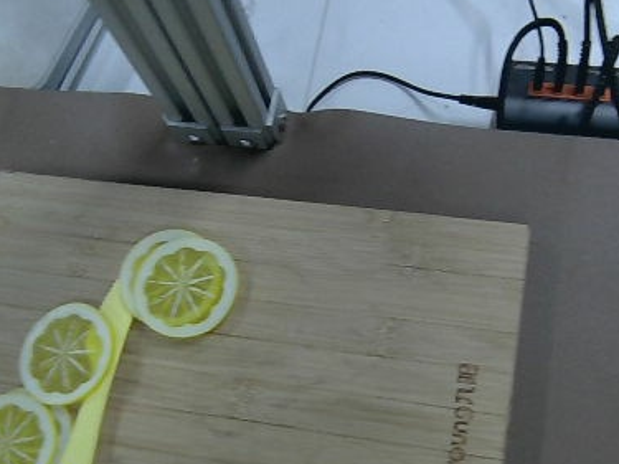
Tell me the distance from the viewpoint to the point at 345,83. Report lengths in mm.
619 mm.

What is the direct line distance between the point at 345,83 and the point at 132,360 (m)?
0.295 m.

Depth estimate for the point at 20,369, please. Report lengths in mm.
438 mm.

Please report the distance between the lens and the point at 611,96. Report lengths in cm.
53.6 cm.

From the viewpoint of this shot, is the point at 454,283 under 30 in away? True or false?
True.

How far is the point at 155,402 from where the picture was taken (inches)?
16.6 in.

